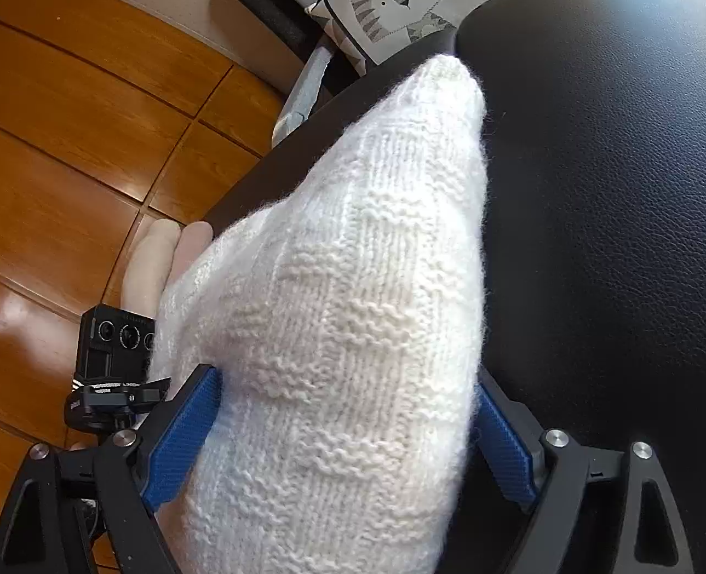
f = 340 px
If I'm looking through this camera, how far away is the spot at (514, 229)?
It's 5.5 in away.
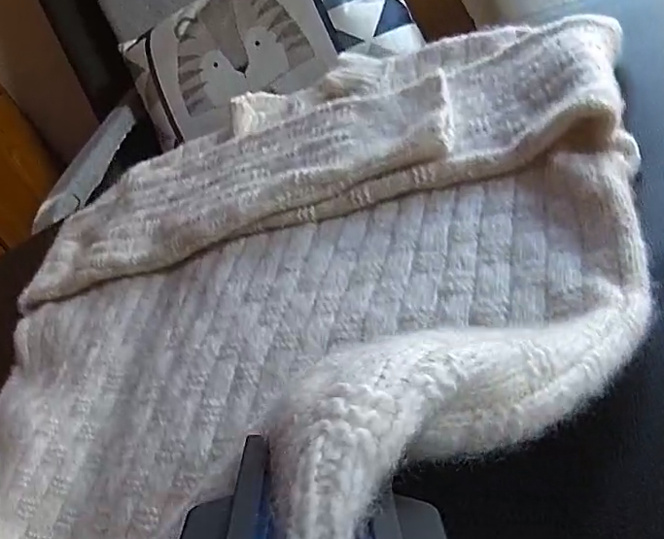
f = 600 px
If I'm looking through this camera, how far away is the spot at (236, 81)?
It's 36.8 in away.
